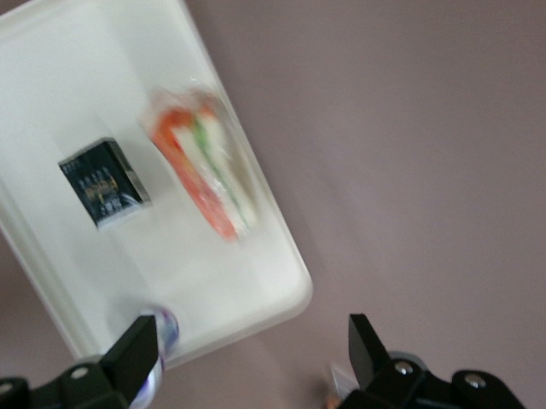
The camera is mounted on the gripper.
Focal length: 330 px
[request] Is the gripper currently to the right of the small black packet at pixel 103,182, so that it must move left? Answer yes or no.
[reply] Yes
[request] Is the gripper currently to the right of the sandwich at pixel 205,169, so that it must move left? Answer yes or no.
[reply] Yes
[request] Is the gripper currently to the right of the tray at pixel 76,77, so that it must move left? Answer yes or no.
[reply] Yes
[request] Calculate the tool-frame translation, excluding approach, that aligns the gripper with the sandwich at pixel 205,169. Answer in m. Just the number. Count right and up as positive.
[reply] (-0.050, 0.067)
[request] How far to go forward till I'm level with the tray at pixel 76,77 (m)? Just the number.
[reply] 0.186
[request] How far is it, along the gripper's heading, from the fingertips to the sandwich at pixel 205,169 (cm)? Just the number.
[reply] 12.4
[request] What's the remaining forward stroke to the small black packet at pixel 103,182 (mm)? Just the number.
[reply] 158
